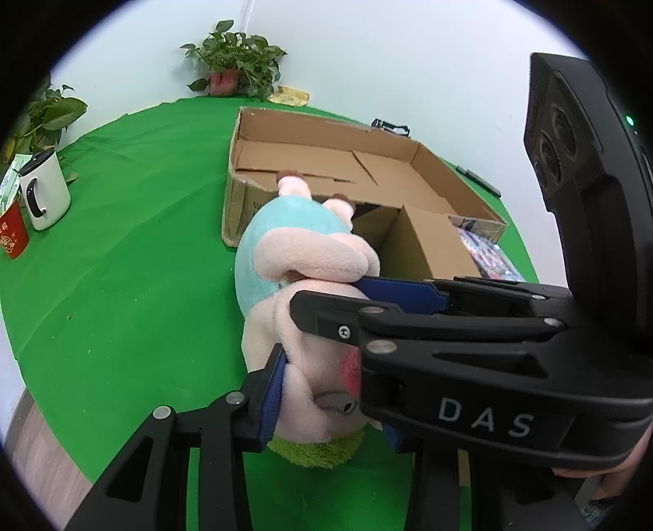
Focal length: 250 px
Question: Depth check: is the spot at (327,413) in front of the spot at (201,304) from the camera's point of view?
Answer: yes

Question: From the camera's point of view, is the spot at (285,254) or the spot at (227,368) farther away?
Answer: spot at (227,368)

Question: Give me the range from the camera to the spot at (474,314). Measure in inches. Number only.
Answer: 4.2

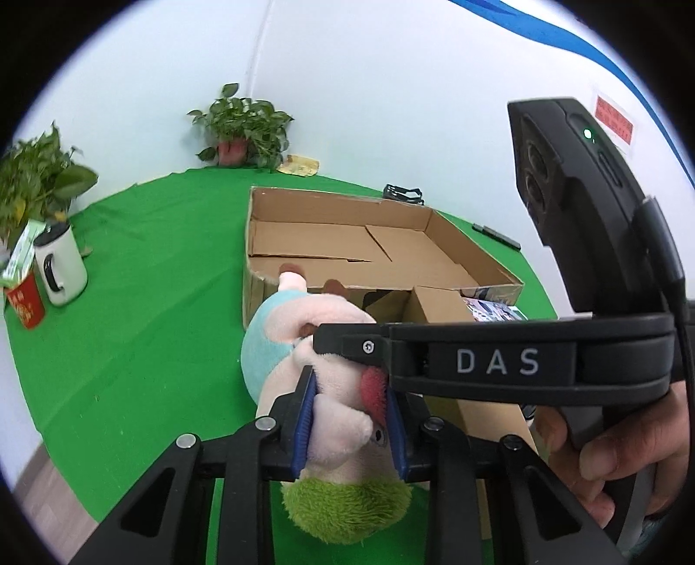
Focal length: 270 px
Question: Depth check: is the spot at (448,208) in front of the spot at (192,223) from the camera's point of view?
Answer: no

Question: From the camera's point of view, is the spot at (300,462) or the spot at (399,163) farther away?
Answer: spot at (399,163)

Question: Give me the range from the camera to the spot at (212,322). Measure in inches. Number only.
Answer: 11.5

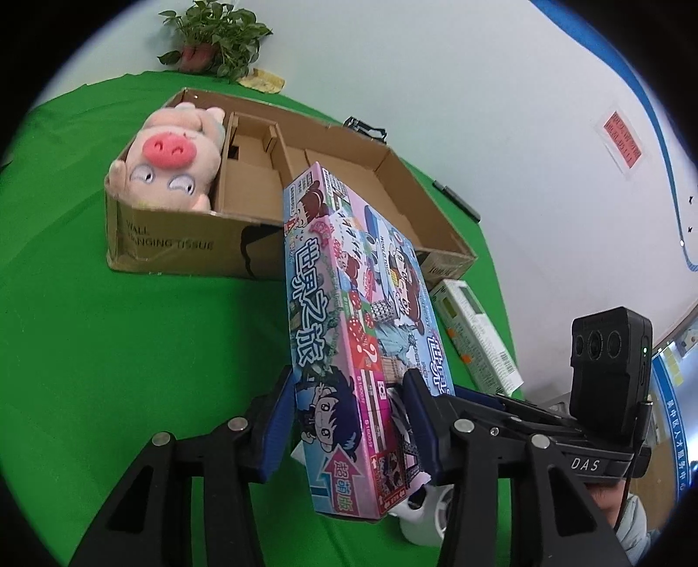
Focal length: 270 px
Question: Depth check: is the spot at (479,343) in front of the spot at (298,391) from the camera's point of view?
Answer: no

Question: From the camera's point of view, is the spot at (579,336) or the spot at (302,412) farther away?
Answer: spot at (579,336)

Question: Give me the range from the camera to the spot at (428,504). Measure in inches. Number only.
Answer: 5.6

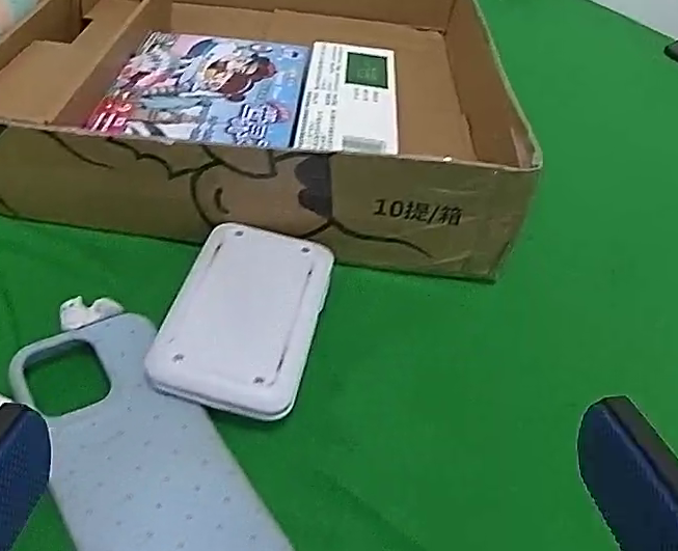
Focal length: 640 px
Question: Depth check: is the spot at (368,146) in front of the spot at (256,527) from the camera's point of view?
Answer: no

Question: Give me the range from the camera to the spot at (446,279). Measure in inches. Number only.
Answer: 15.1

